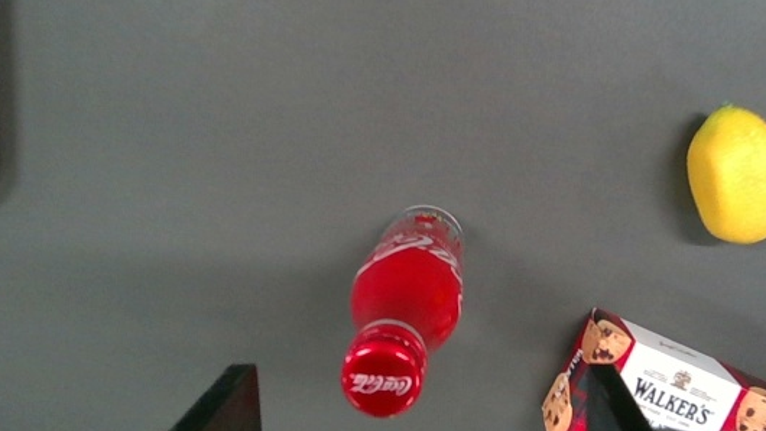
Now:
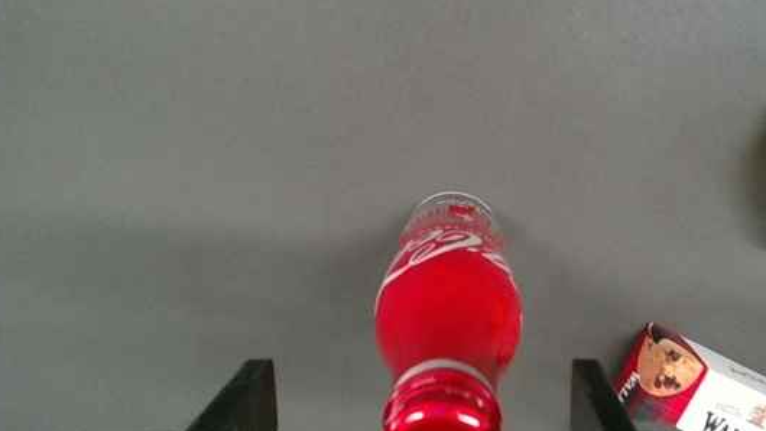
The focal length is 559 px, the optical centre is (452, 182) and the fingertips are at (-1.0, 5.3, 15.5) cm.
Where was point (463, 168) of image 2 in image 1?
[430, 186]
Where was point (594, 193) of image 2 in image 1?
[539, 201]
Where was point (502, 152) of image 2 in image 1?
[461, 172]
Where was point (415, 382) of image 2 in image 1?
[367, 332]
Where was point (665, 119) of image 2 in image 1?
[594, 137]
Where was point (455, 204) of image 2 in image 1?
[421, 215]
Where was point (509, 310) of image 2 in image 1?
[448, 294]
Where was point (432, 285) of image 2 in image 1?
[389, 274]
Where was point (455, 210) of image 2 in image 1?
[420, 219]
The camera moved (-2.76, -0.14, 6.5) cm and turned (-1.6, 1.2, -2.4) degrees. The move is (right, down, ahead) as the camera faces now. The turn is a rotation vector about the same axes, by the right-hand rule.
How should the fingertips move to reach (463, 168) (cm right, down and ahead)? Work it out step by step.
In image 1: (430, 186)
Lens distortion: small
Without the rotation = (430, 186) rotated by (1.6, -1.2, 2.4) degrees = (418, 169)
Parallax in x = 418 − 463 = -45 px
Pixels from centre = 418 − 452 = -34 px
Depth = (focal length × move right − pixels from centre × move ahead) ÷ parallax = (559 × (-2.76) − (-34) × 6.5) ÷ (-45) = (-1542.84 − (-221)) ÷ (-45) = -1321.84 ÷ (-45) = 29.4 cm
Right of the camera = (x − centre x) × depth ÷ focal length = (463 − 452) × 29.4 ÷ 559 = 0.6 cm
Down from the camera = (y − centre y) × depth ÷ focal length = (168 − 182) × 29.4 ÷ 559 = -0.7 cm
From the fingertips = (right, down, depth) − fingertips = (0.6, -0.7, 29.4) − (-1.0, 5.3, 15.5) = (1.6, -6.0, 13.9) cm
If I closed now, would that point be between the fingertips? no
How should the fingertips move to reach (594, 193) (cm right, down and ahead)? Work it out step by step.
In image 1: (539, 201)
Lens distortion: small
Without the rotation = (539, 201) rotated by (1.6, -1.2, 2.4) degrees = (526, 189)
Parallax in x = 526 − 594 = -68 px
Pixels from centre = 526 − 452 = 74 px
Depth = (focal length × move right − pixels from centre × move ahead) ÷ parallax = (559 × (-2.76) − 74 × 6.5) ÷ (-68) = (-1542.84 − 481) ÷ (-68) = -2023.84 ÷ (-68) = 29.8 cm
Right of the camera = (x − centre x) × depth ÷ focal length = (594 − 452) × 29.8 ÷ 559 = 7.6 cm
Down from the camera = (y − centre y) × depth ÷ focal length = (193 − 182) × 29.8 ÷ 559 = 0.6 cm
From the fingertips = (right, down, depth) − fingertips = (7.6, 0.6, 29.8) − (-1.0, 5.3, 15.5) = (8.6, -4.7, 14.3) cm
If I closed now, would that point be between the fingertips? no
